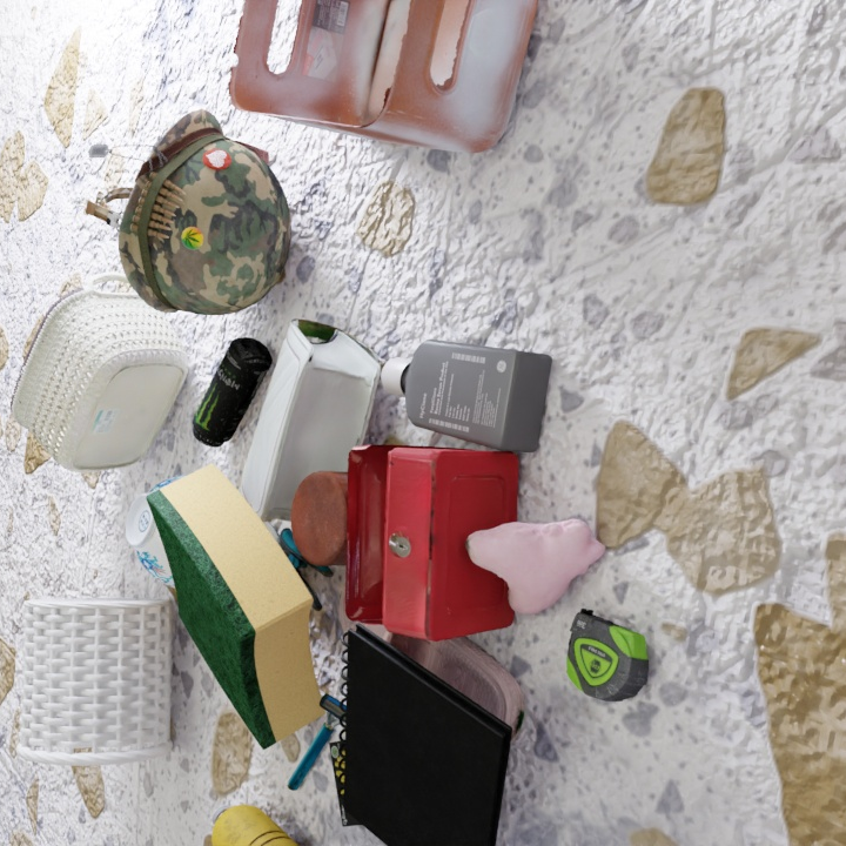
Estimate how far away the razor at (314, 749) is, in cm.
111.7
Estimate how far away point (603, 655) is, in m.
0.802
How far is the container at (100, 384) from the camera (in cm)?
139.6
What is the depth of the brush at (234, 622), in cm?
108.7
